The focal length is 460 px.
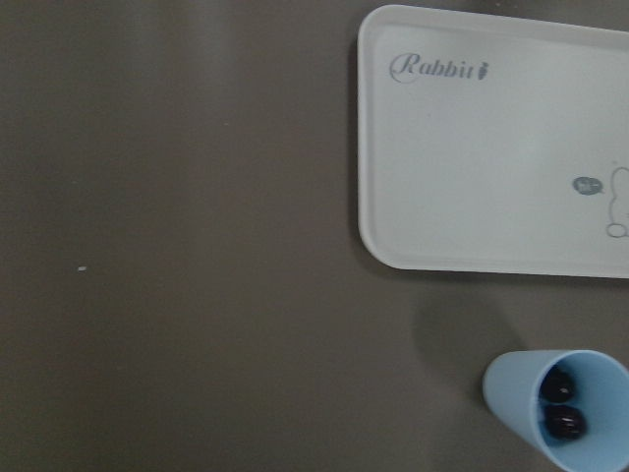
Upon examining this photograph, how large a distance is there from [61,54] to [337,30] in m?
0.223

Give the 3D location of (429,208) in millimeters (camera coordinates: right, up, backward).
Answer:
(95, 25, -377)

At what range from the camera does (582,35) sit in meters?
0.415

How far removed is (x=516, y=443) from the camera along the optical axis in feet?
1.181

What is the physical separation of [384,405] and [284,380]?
80mm

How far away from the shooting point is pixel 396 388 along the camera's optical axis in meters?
0.355

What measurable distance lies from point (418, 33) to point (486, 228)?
179 mm

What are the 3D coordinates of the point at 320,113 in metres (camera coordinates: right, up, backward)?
(0.005, 0.103, -0.377)

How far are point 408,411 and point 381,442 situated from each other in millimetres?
31

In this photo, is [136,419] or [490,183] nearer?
[136,419]

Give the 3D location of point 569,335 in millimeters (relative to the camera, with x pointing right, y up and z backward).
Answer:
(211, -80, -378)

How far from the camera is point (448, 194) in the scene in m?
0.381

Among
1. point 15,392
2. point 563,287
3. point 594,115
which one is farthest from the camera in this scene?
point 594,115

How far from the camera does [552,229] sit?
38.8 centimetres

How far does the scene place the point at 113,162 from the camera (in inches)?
13.88

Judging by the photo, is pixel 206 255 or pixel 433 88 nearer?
pixel 206 255

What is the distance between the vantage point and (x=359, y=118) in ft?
1.226

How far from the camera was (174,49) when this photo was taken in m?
0.370

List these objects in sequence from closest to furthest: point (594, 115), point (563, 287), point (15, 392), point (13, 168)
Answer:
point (15, 392) < point (13, 168) < point (563, 287) < point (594, 115)

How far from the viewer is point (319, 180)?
1.213ft

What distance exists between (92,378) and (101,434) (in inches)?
1.57

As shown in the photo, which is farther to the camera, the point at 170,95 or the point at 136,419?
the point at 170,95

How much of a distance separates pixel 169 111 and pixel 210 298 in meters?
0.151
